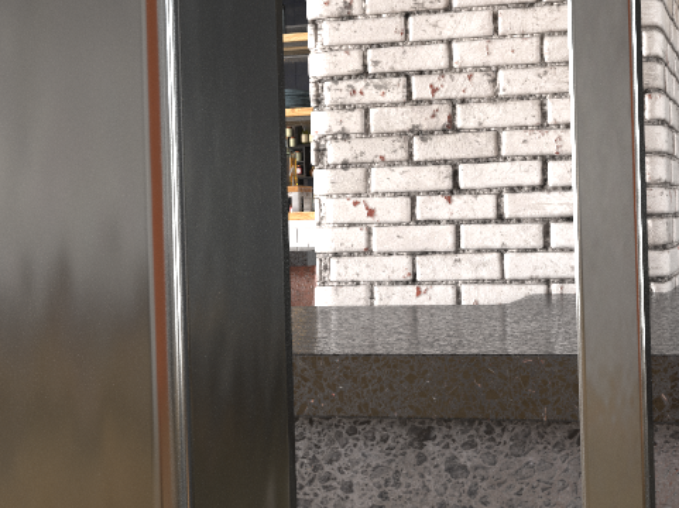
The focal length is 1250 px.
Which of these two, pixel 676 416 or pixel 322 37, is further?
pixel 322 37

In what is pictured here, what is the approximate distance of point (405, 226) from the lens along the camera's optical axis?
2.88 meters

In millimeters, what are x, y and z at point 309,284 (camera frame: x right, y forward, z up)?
(-170, 7367, -176)

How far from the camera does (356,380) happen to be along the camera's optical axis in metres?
1.69

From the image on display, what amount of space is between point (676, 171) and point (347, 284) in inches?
33.9

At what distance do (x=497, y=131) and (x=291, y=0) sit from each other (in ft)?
36.7

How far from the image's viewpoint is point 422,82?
2850 millimetres

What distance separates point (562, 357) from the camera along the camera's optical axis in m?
1.60

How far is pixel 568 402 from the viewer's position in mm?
1601

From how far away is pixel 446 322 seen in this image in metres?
2.13

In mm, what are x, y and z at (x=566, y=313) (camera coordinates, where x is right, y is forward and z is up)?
(406, 2219, -107)

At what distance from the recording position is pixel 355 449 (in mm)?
1820

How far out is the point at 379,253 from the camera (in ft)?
9.53

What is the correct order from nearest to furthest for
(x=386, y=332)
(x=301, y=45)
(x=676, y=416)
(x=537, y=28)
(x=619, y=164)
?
(x=619, y=164)
(x=676, y=416)
(x=386, y=332)
(x=537, y=28)
(x=301, y=45)

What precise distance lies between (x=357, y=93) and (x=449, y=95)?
219 millimetres

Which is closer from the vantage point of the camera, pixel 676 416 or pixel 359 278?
pixel 676 416

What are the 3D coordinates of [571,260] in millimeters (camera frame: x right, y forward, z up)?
(514, 2753, -14)

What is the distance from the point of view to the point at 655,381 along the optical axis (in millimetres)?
1563

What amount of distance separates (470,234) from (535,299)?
29cm

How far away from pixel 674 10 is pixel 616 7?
252 centimetres

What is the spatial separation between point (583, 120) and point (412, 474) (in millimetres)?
1152

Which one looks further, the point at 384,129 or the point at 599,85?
the point at 384,129

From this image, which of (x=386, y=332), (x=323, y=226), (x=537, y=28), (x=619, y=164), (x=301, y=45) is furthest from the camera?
(x=301, y=45)
